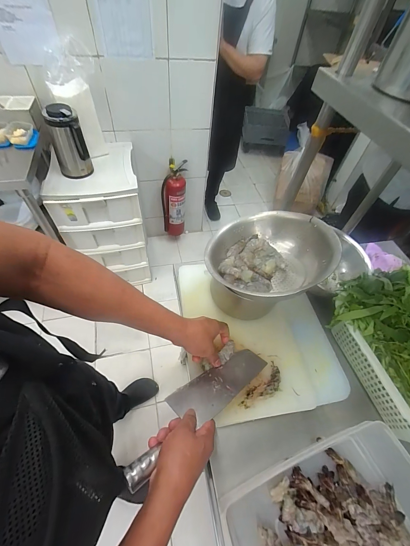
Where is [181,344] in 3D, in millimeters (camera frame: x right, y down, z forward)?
(-42, 130, 438)

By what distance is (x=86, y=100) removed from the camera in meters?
1.11

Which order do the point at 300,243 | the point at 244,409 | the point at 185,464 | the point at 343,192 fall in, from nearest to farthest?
the point at 185,464
the point at 244,409
the point at 300,243
the point at 343,192

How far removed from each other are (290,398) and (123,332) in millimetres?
1155

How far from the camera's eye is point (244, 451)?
0.49 metres

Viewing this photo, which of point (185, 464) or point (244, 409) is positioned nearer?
point (185, 464)

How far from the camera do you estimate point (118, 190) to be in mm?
1092

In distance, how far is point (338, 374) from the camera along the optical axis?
53.0 centimetres

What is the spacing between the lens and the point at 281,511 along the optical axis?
0.41 m

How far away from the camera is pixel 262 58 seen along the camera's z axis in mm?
1250

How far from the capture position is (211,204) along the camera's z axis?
2086mm

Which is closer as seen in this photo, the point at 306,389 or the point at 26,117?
the point at 306,389

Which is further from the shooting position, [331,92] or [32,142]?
[32,142]

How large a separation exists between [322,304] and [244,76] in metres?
1.32

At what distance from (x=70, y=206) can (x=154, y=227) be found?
79.8cm

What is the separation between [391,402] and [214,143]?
1544 mm

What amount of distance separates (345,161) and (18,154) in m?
1.98

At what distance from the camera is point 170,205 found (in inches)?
62.16

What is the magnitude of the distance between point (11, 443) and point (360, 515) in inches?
20.28

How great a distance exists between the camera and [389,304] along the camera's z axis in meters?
0.51

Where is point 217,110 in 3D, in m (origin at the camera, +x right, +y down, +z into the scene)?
(0.069, -0.887, 1.381)

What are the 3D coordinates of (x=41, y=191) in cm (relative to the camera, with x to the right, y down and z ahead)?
(-68.6, -34.2, 105.0)

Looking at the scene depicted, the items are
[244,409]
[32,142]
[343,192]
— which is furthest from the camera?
[343,192]
